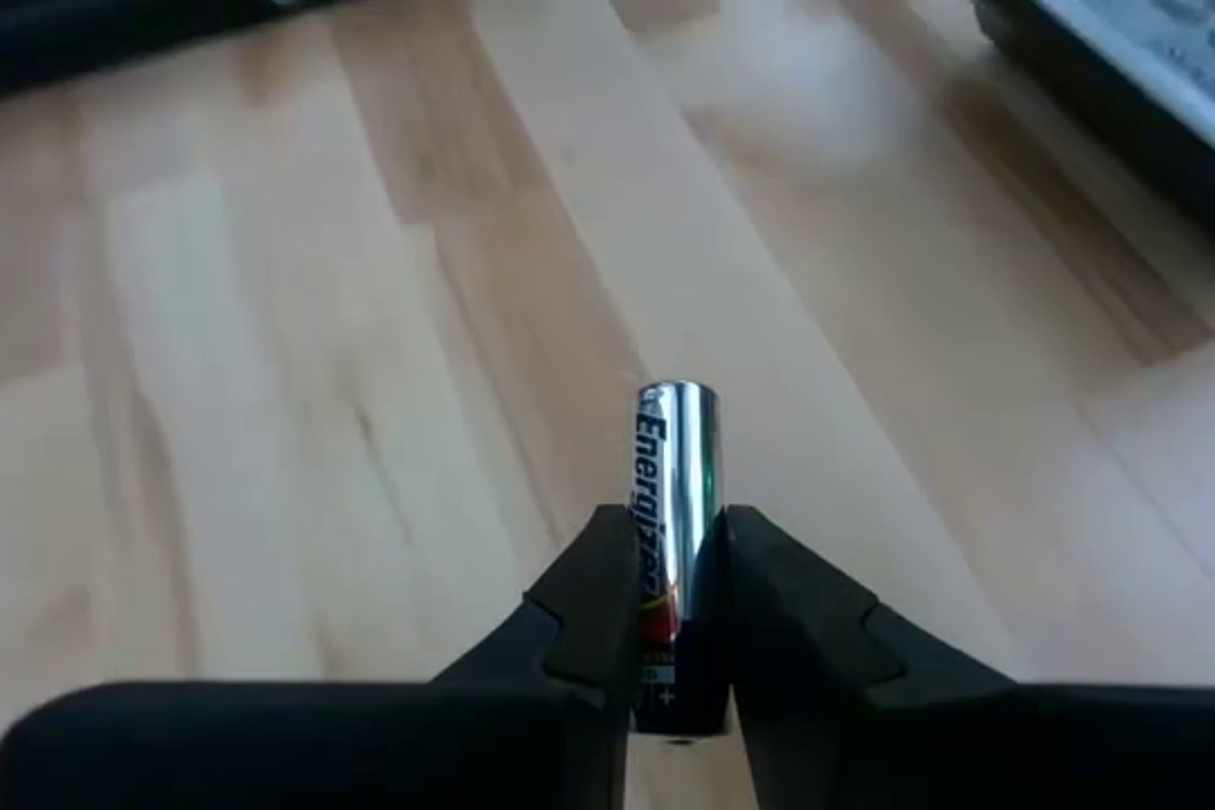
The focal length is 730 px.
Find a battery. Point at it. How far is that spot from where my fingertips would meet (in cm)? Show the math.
Where the fingertips would meet: at (677, 541), depth ≈ 11.0 cm
Battery: at (676, 505), depth ≈ 9.7 cm
Ahead = object depth − fingertip depth = 9.7 − 11.0 = -1.3 cm
Right of the fingertips ≈ -0.1 cm
Down from the fingertips ≈ -0.7 cm
Distance = √(ahead² + right² + down²) = √((-1.3)² + (-0.1)² + (-0.7)²) = 1.5 cm
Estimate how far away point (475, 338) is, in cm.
18.2
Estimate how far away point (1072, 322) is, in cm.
18.2
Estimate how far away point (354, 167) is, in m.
0.21
